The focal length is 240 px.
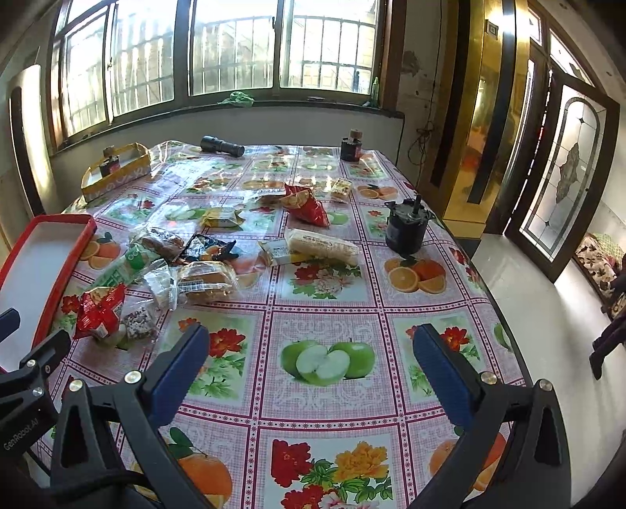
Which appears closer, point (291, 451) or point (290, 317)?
point (291, 451)

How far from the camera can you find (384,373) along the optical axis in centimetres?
19.4

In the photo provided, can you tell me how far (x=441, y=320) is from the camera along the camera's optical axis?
239 mm

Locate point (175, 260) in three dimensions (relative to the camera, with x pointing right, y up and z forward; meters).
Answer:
(-0.174, -0.004, 0.276)

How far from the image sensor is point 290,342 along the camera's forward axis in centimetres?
22.0

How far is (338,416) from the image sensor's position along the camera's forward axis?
0.16 m

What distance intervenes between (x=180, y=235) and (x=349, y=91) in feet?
4.57

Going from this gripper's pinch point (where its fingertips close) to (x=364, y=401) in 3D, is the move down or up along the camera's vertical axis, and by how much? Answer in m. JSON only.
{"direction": "down", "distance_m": 0.084}

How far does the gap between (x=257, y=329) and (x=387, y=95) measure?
56.71 inches

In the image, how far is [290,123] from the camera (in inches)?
47.29

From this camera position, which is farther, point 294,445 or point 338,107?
point 338,107

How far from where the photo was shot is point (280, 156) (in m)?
0.62

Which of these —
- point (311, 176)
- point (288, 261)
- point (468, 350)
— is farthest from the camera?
point (311, 176)

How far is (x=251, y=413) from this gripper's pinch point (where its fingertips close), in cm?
10.6

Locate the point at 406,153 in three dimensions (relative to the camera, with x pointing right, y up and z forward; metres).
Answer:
(0.618, 0.669, 1.353)

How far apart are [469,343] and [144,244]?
43.3cm

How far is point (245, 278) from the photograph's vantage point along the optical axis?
0.28m

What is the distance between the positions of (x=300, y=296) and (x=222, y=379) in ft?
0.40

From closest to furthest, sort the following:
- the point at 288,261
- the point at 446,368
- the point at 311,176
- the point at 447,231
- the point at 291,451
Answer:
1. the point at 446,368
2. the point at 291,451
3. the point at 288,261
4. the point at 447,231
5. the point at 311,176

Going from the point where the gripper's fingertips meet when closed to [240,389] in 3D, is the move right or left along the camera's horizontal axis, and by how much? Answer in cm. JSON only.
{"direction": "left", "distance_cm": 6.1}

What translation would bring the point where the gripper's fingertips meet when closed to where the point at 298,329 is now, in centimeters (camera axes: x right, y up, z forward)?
(-1.3, -3.4, 10.1)

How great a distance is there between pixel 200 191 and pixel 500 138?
4.962 ft

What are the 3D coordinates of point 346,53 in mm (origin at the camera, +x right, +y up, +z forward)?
(231, 1301, 1110)

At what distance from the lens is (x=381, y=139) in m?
1.29

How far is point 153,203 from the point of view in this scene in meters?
0.39

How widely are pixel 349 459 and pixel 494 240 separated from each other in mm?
2324
